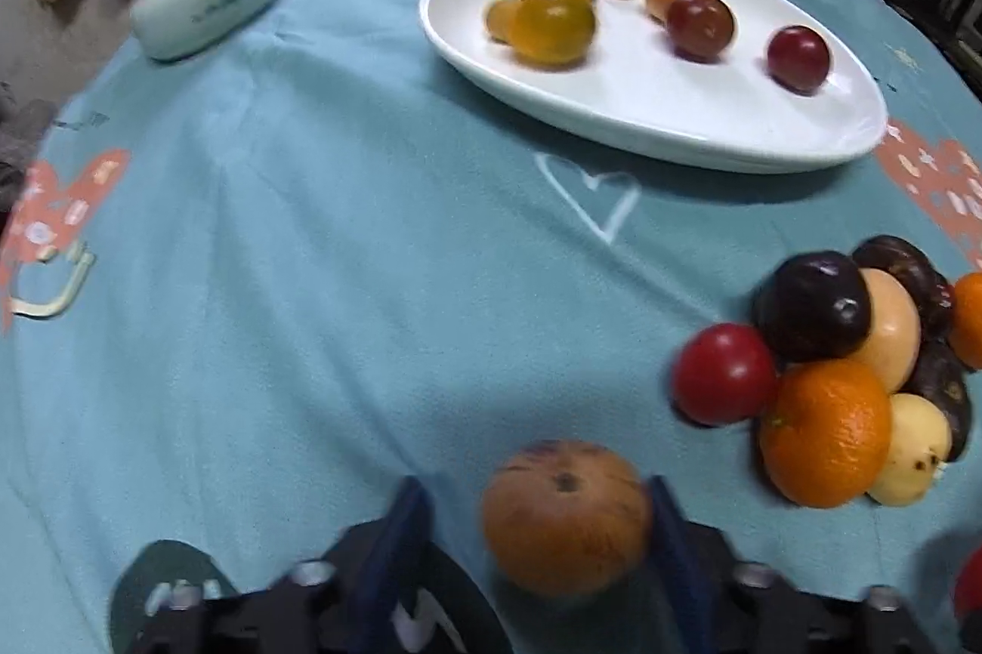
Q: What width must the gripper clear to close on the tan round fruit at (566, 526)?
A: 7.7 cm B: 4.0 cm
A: B
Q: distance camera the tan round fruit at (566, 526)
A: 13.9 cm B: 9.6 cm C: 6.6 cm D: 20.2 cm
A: B
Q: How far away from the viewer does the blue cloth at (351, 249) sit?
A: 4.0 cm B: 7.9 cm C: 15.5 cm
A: C
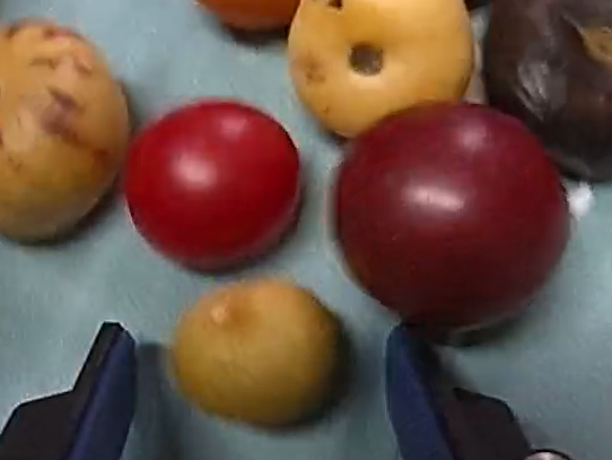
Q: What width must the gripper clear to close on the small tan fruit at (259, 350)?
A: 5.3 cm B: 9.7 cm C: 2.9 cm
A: C
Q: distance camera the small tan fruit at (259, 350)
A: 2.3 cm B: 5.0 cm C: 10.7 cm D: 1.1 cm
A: C
